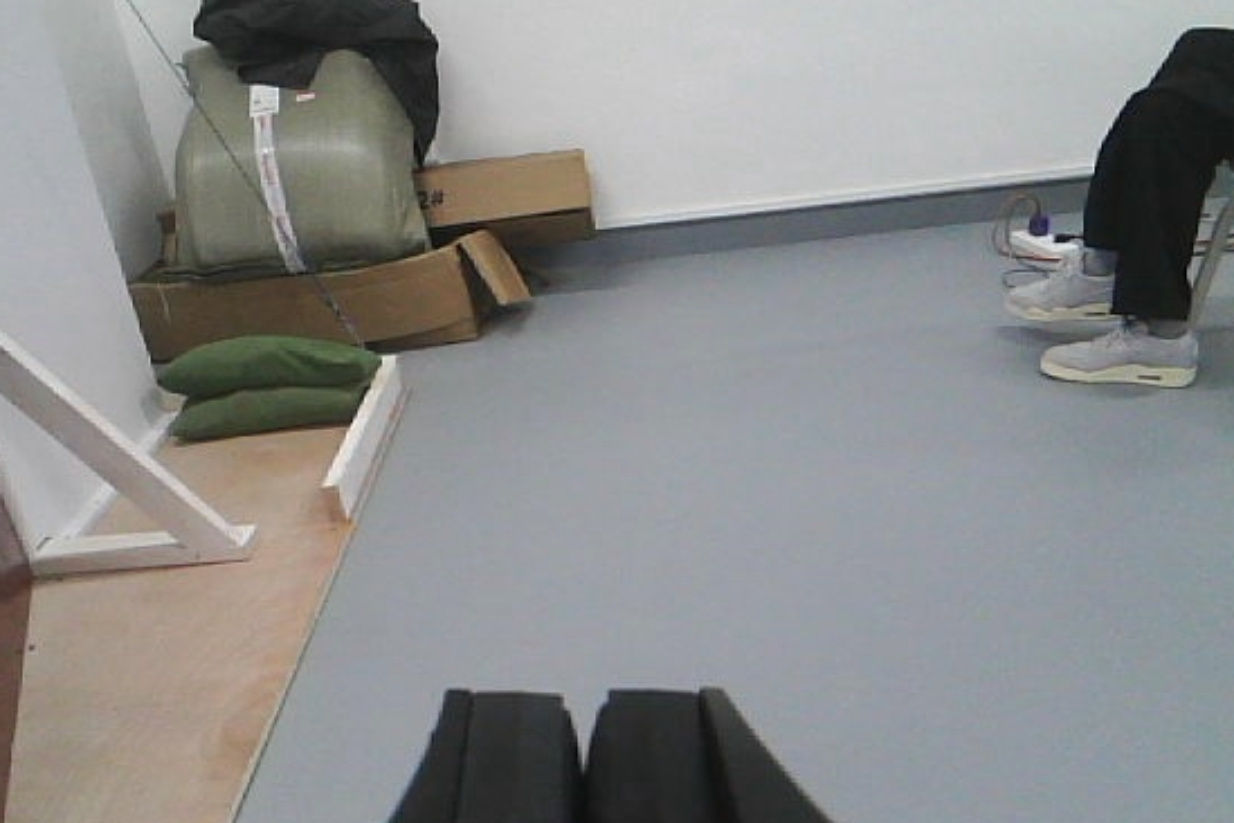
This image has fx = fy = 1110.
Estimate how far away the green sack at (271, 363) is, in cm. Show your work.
True size: about 47.5 cm
Edges: (160, 371), (377, 357)
Apparent size = sqrt((377 - 160)^2 + (371 - 357)^2) = 217 px
Distance = focal length * true size / apparent size = 1110 * 47.5 / 217 = 243.0 cm
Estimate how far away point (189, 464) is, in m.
2.404
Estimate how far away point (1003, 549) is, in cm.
178.6
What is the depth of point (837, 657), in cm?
158.9
